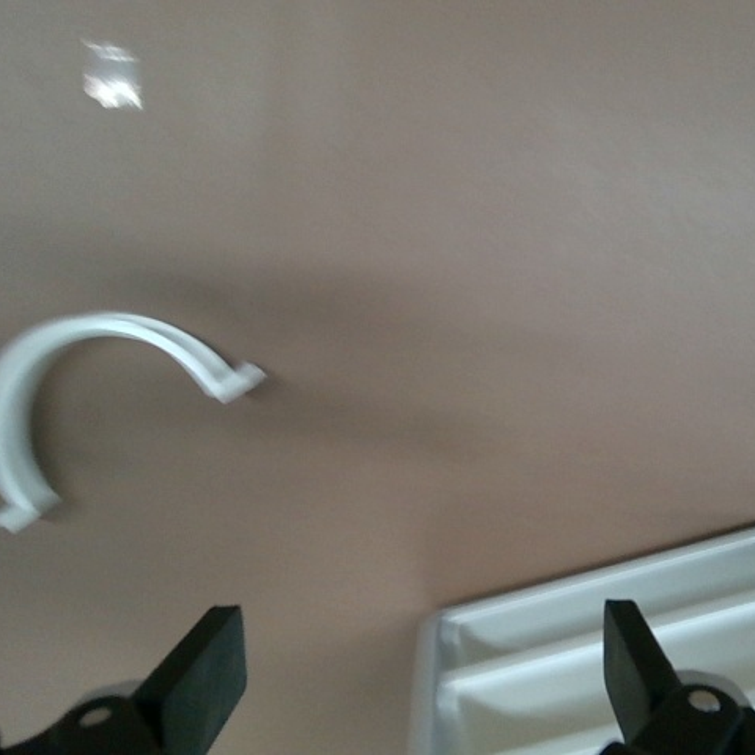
What is the separation between the fingertips and the white curved clip at (x=14, y=373)?
Options: 36 centimeters | 11 centimeters | 6 centimeters | 20 centimeters
36 centimeters
